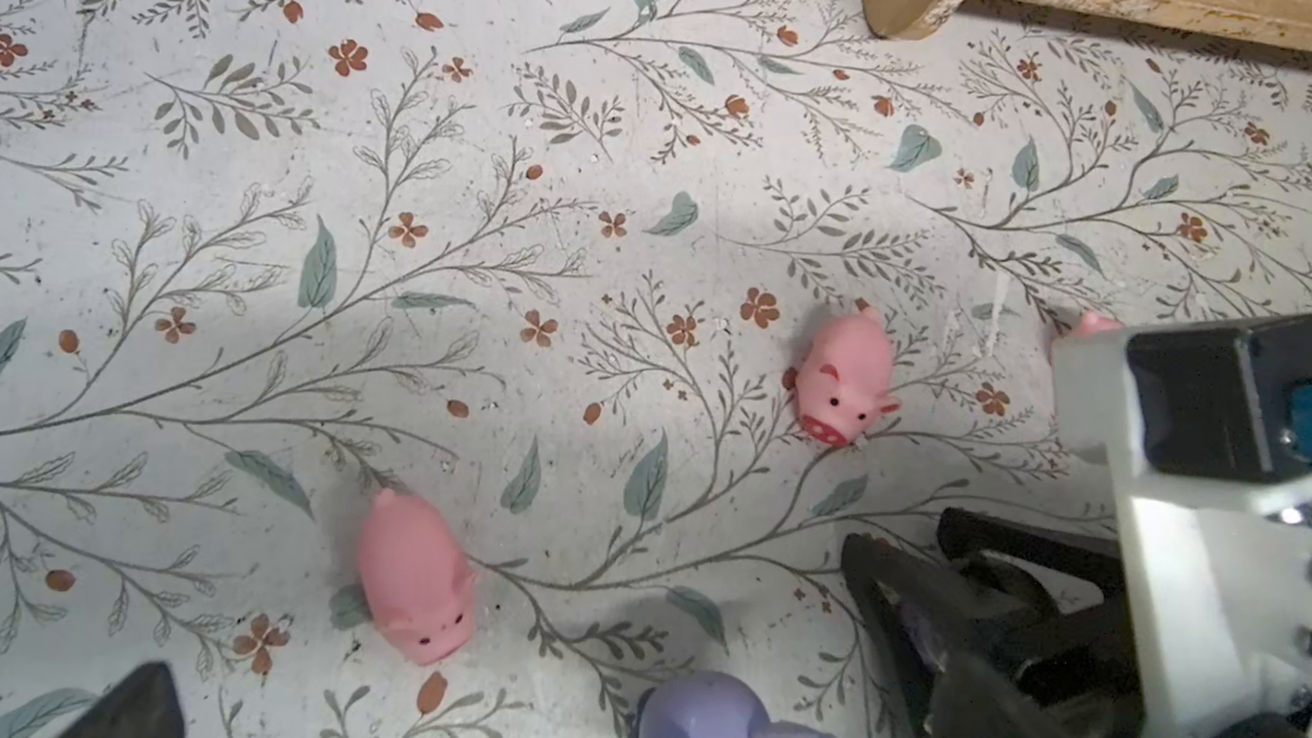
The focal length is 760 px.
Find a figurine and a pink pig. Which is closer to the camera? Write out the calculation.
Figurine: at (702, 729), depth ≈ 20.2 cm
Pink pig: at (415, 573), depth ≈ 22.5 cm
Comparison: 20.2 < 22.5
Answer: figurine
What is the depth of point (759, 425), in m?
0.29
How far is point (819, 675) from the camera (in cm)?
26.2
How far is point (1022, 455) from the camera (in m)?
0.31
